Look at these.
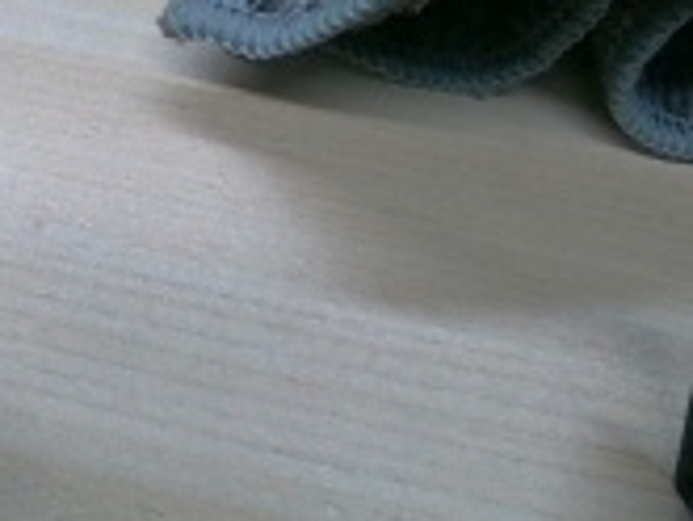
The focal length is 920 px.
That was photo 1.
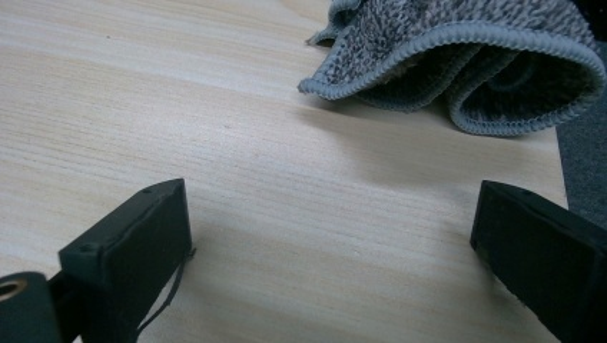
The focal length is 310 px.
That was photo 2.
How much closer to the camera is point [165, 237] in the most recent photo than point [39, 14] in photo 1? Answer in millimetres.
55 mm

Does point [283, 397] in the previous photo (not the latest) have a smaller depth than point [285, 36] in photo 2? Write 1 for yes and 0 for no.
1

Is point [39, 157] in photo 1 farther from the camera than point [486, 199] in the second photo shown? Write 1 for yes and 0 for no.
1

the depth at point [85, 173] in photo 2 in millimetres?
109 mm

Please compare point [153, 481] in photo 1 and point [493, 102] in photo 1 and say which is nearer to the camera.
point [153, 481] in photo 1

